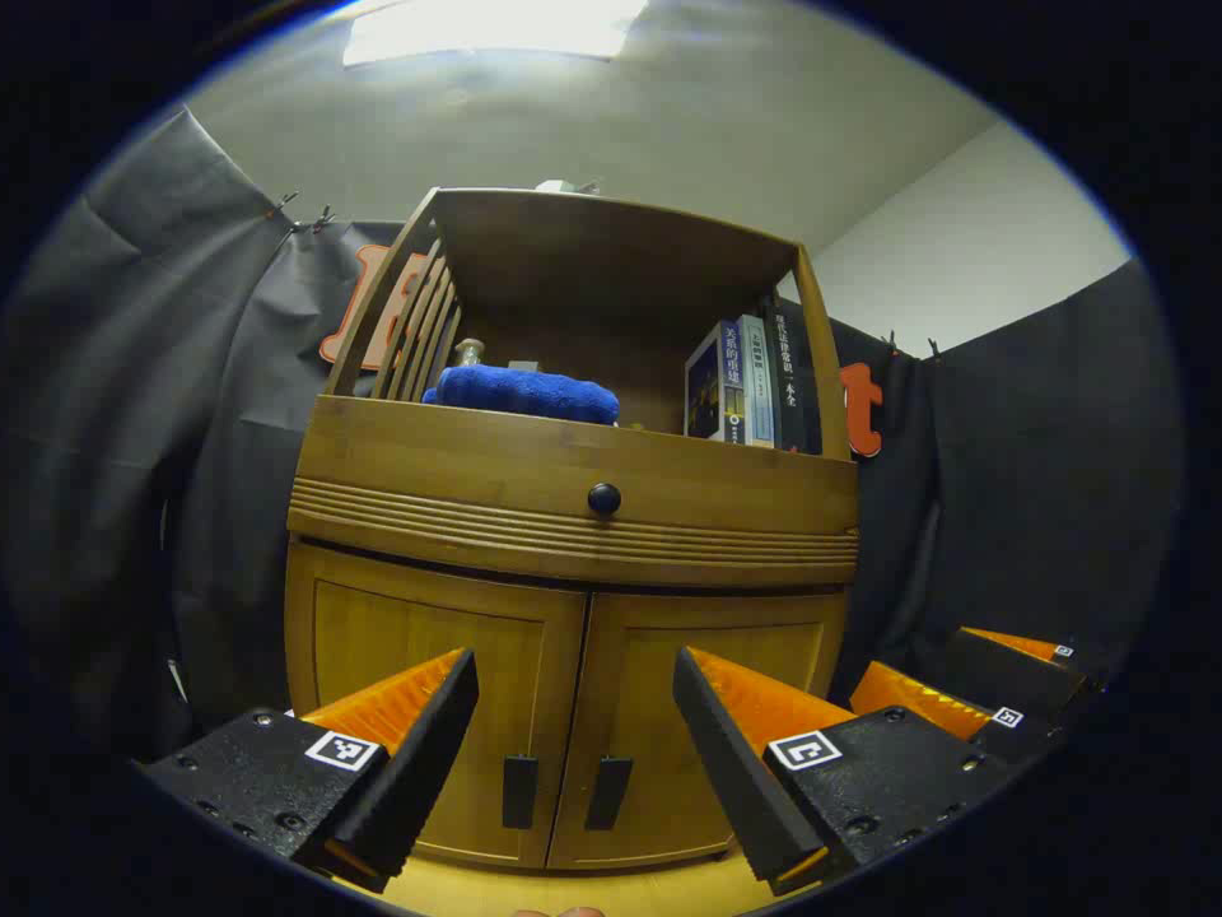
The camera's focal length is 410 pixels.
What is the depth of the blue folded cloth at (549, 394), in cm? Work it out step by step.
Physical span ≈ 17.3 cm
Opposite edges: (438, 382), (619, 403)
Span in pixels = √((619 - 438)² + (403 - 382)²) = 182 px
Distance from the camera = focal length × physical span / span in pixels = 410 × 17.3 / 182 = 39.0 cm
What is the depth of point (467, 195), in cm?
47.0
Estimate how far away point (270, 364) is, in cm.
58.5
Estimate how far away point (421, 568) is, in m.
0.293
